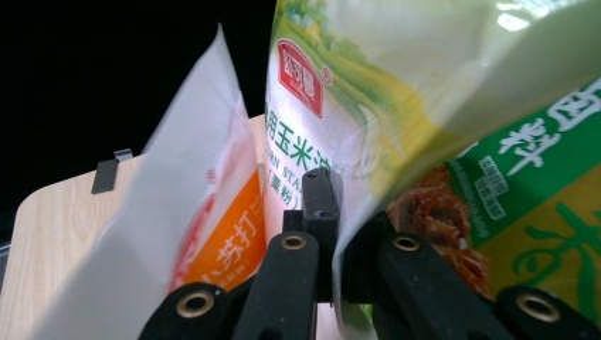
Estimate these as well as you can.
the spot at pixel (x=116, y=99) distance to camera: 28.1 inches
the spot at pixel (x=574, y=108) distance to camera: 5.0 inches
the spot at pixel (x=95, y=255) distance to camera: 10.9 inches
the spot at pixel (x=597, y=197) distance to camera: 4.4 inches
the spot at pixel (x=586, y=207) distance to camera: 4.5 inches
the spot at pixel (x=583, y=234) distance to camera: 4.5 inches
